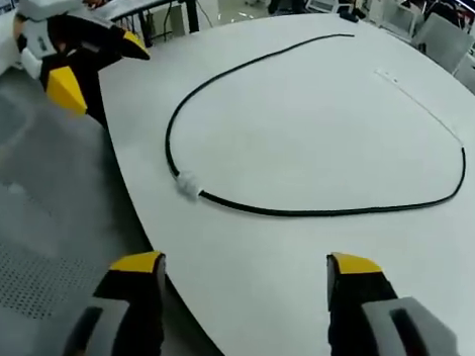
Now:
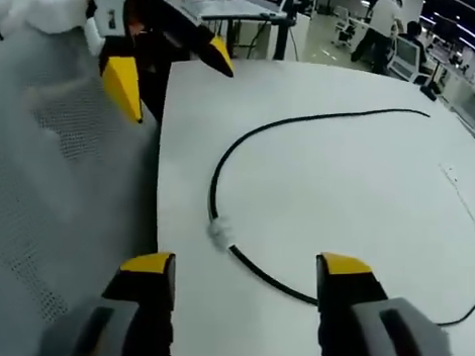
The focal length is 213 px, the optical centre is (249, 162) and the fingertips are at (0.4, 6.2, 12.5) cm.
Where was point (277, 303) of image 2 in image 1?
[264, 227]
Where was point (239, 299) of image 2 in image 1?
[224, 234]
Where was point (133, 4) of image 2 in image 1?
[53, 28]
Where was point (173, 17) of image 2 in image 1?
[87, 28]
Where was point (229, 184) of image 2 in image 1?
[182, 144]
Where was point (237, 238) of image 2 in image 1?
[203, 183]
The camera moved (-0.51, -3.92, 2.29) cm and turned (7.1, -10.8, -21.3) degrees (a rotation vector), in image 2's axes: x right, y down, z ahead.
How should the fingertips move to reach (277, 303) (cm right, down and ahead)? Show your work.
Same point in image 1: (264, 227)
Lens distortion: too large to triangulate
Depth by eye ≈ 16.9 cm
Right of the camera ≈ 2.6 cm
Down from the camera ≈ 13.5 cm
Offset = (right, down, depth) − fingertips = (2.6, 13.5, 16.9) − (0.4, 6.2, 12.5) = (2.2, 7.3, 4.4) cm
Between the fingers? no
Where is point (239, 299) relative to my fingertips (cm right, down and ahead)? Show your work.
Same point in image 1: (224, 234)
Lens distortion: too large to triangulate
Depth by eye ≈ 16.9 cm
Right of the camera ≈ -1.0 cm
Down from the camera ≈ 12.9 cm
Offset = (right, down, depth) − fingertips = (-1.0, 12.9, 16.9) − (0.4, 6.2, 12.5) = (-1.4, 6.7, 4.4) cm
Between the fingers? no
